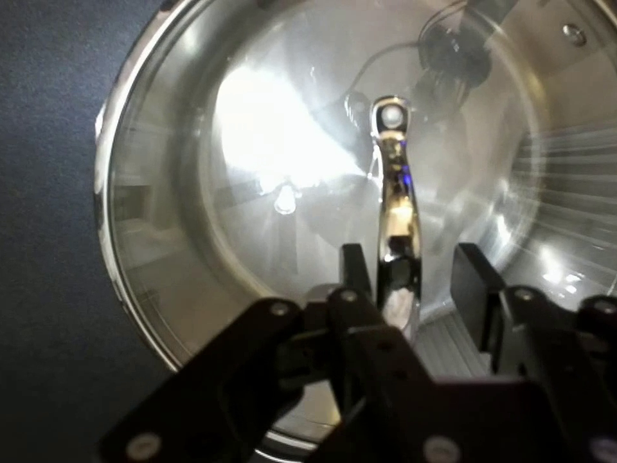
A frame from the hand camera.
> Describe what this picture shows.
A black robotic gripper is positioned over a shiny arched metal handle on a round, clear lid with a metal rim.
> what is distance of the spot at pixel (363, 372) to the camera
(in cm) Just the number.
9.1
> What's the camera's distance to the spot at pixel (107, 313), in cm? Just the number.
34.9
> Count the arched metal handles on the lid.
One handle
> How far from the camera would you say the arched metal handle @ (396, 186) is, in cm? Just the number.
14.7
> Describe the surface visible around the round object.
It is a dark, plain surface.
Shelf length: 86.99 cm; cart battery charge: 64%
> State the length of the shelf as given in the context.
86.99 cm
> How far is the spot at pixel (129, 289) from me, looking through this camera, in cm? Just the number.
21.8
